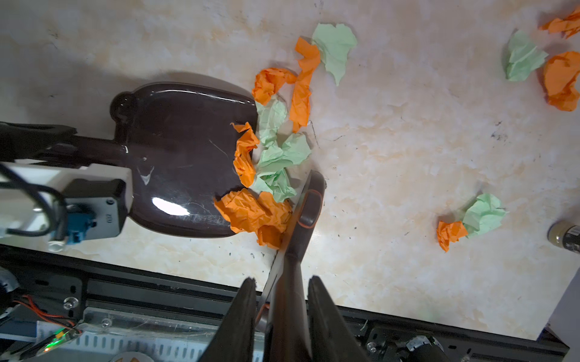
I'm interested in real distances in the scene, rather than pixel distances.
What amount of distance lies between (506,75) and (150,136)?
17.80 inches

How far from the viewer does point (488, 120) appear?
10.89 inches

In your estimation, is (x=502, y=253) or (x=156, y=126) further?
(x=502, y=253)

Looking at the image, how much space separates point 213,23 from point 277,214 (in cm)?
21.9

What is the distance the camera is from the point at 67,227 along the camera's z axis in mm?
121

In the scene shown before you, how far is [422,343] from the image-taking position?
1.066ft

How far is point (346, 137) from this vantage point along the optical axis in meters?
0.263

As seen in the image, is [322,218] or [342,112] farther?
[322,218]

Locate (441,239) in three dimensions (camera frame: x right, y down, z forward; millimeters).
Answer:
(232, 92, 294)

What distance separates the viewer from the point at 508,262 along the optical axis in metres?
0.331

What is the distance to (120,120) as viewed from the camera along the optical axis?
0.216 meters

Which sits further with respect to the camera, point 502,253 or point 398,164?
point 502,253

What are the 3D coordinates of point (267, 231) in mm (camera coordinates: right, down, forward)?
(-18, 72, 264)

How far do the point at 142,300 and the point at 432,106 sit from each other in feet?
1.512

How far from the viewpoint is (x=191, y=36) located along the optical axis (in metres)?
0.223

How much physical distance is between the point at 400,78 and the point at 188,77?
0.837ft

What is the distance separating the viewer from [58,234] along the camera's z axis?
0.385 feet
